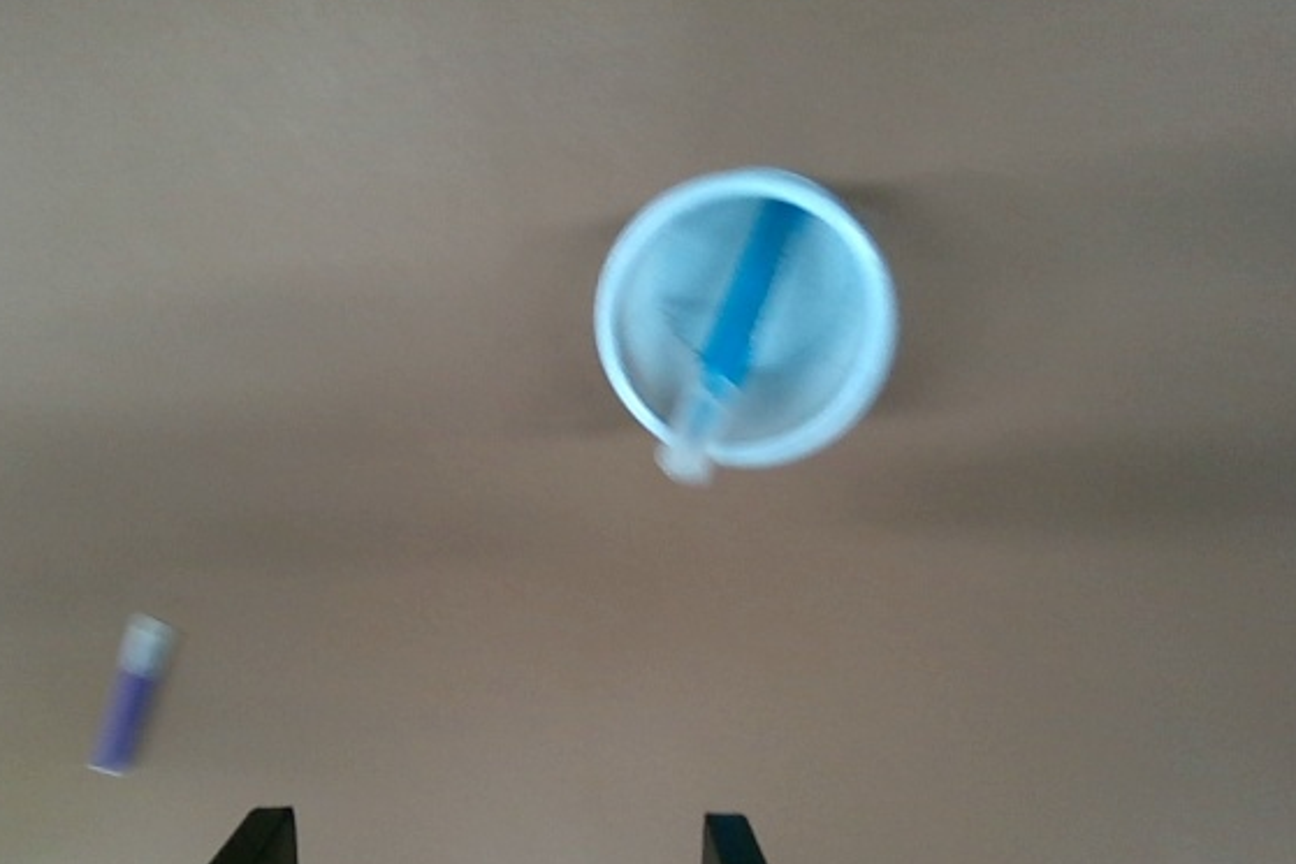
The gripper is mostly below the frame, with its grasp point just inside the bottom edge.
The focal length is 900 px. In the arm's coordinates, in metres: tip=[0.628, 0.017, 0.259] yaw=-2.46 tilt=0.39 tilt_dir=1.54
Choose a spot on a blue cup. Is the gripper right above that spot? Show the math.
Blue cup: at (631, 360)
Where the gripper would land: (691, 428)
Error right in the image ≈ -0.013 m
Error up in the image ≈ 0.048 m
Image right, in the arm's axes = (cos(yaw), sin(yaw)) = (cos(-2.46), sin(-2.46)) = (-0.777, -0.630)
Image up, in the arm's axes = (-sin(yaw), cos(yaw)) = (0.630, -0.777)
Move = error right × image right + error up × image up = -0.013 × (-0.777, -0.630) + 0.048 × (0.630, -0.777) = (0.040, -0.029) m
Goal = tip + move = (0.628, 0.017) + (0.040, -0.029) = (0.668, -0.012) m
Distance to move = √(0.040² + (-0.029)²) = 0.049 m
Lined up (within 0.02 m)? 0.049 ≥ 0.02, so no
